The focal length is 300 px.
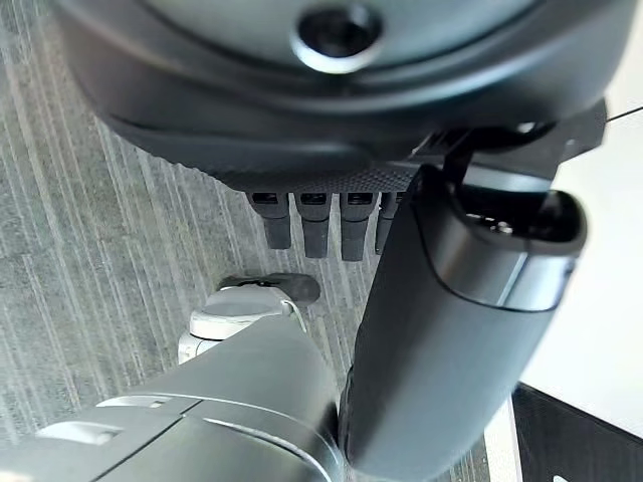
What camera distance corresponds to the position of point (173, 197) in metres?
0.529

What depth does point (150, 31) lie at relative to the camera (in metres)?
0.043

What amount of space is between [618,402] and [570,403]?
0.288ft

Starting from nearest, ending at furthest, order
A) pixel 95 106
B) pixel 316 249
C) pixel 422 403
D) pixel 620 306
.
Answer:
pixel 95 106
pixel 422 403
pixel 316 249
pixel 620 306

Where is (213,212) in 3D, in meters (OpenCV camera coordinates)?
(-0.218, -0.074, 0.543)

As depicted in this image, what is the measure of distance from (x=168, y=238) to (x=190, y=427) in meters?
0.518

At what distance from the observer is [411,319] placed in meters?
0.068

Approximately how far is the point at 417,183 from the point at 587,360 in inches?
22.20

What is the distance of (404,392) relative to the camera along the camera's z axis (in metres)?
0.078

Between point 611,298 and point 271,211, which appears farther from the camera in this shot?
point 611,298

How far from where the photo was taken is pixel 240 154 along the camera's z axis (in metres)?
0.067

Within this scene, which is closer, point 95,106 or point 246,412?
point 95,106

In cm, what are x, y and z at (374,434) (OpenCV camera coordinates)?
(1.2, 5.6, 9.4)

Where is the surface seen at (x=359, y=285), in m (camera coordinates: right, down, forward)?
(0.047, 0.064, 0.605)

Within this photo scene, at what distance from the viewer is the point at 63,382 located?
0.515m

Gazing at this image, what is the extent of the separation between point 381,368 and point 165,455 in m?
0.057

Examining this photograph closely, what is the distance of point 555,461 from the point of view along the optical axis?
0.551 metres

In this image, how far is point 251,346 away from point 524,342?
0.414 feet

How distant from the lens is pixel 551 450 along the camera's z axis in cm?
55.7

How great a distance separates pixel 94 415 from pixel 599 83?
14.2 centimetres

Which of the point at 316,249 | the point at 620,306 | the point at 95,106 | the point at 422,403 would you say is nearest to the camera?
the point at 95,106

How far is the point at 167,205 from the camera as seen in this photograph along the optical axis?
52.8 centimetres

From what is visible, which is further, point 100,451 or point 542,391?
point 542,391
